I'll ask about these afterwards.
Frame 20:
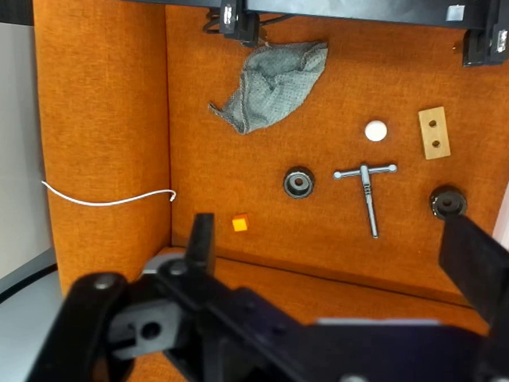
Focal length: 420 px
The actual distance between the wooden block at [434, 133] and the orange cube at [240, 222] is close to 413 millimetres.
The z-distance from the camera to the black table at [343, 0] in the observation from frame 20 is 423 millimetres.
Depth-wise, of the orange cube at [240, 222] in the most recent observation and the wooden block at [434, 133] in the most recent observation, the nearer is the wooden block.
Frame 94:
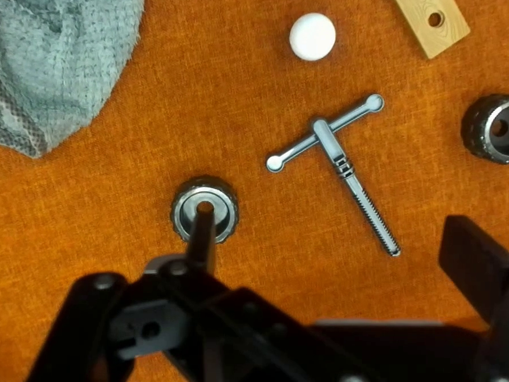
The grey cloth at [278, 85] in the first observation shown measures 130 millimetres across.
